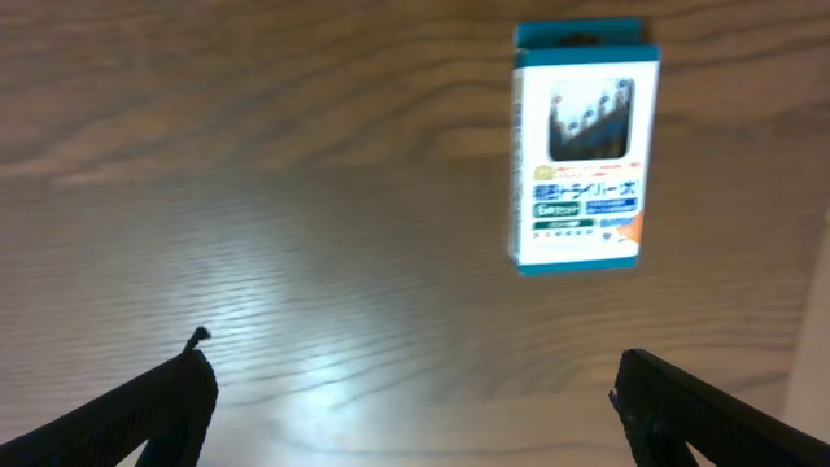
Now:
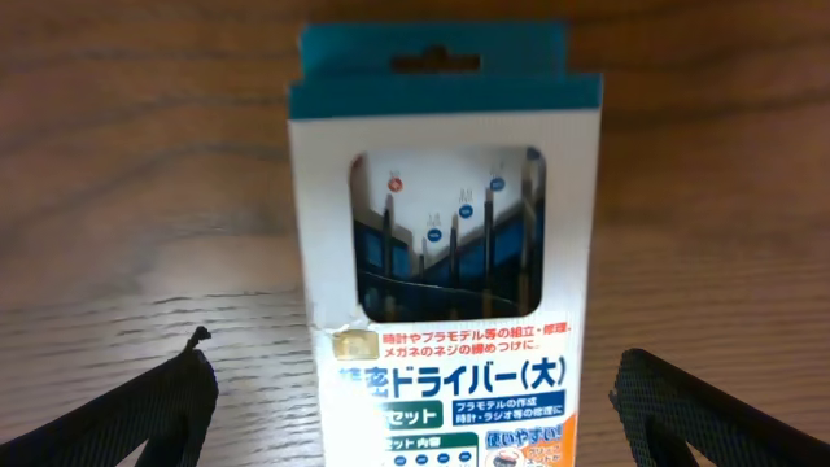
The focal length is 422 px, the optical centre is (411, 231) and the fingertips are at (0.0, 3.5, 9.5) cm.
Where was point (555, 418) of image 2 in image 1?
[632, 212]
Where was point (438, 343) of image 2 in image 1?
[581, 171]
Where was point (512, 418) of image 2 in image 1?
[613, 211]
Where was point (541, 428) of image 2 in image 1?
[625, 218]
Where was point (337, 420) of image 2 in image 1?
[532, 212]
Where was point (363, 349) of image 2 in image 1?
[547, 174]
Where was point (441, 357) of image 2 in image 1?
[582, 178]
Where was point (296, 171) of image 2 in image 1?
[517, 92]
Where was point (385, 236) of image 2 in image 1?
[553, 125]
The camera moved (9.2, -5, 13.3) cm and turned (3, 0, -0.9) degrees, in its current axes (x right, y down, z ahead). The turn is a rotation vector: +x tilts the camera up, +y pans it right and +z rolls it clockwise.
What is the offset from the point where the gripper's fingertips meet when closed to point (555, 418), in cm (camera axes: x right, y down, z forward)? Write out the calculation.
Same point in image 1: (632, 212)
Lens distortion: small
With the camera's turn undone = (632, 212) rotated by (-3, 0, 0.9) degrees = (632, 238)
Parallax in y = 238 - 418 = -180 px
Pixels from centre = 238 - 231 = 7 px
Depth = (focal length * move down - pixels from centre * move ahead) / parallax = (422 * (-5) - 7 * 13.3) / (-180) = (-2110 - 93.1) / (-180) = -2203.1 / (-180) = 12.2 cm
Right of the camera = (x - centre x) * depth / focal length = (555 - 411) * 12.2 / 422 = 4.2 cm
Down from the camera = (y - centre y) * depth / focal length = (418 - 231) * 12.2 / 422 = 5.4 cm
From the fingertips = (right, down, depth) - fingertips = (4.2, 5.4, 12.2) - (0.0, 3.5, 9.5) = (4.2, 1.9, 2.7) cm
If I closed now, would that point be between the fingertips? no
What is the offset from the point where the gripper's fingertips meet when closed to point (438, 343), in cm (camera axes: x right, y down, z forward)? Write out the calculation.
Same point in image 1: (581, 171)
Lens distortion: small
With the camera's turn undone = (581, 171) rotated by (-3, 0, 0.9) degrees = (581, 196)
Parallax in y = 196 - 343 = -147 px
Pixels from centre = 196 - 231 = -35 px
Depth = (focal length * move down - pixels from centre * move ahead) / parallax = (422 * (-5) - (-35) * 13.3) / (-147) = (-2110 - (-465.5)) / (-147) = -1644.5 / (-147) = 11.2 cm
Right of the camera = (x - centre x) * depth / focal length = (438 - 411) * 11.2 / 422 = 0.7 cm
Down from the camera = (y - centre y) * depth / focal length = (343 - 231) * 11.2 / 422 = 3.0 cm
From the fingertips = (right, down, depth) - fingertips = (0.7, 3.0, 11.2) - (0.0, 3.5, 9.5) = (0.7, -0.5, 1.7) cm
If I closed now, would that point be between the fingertips? no
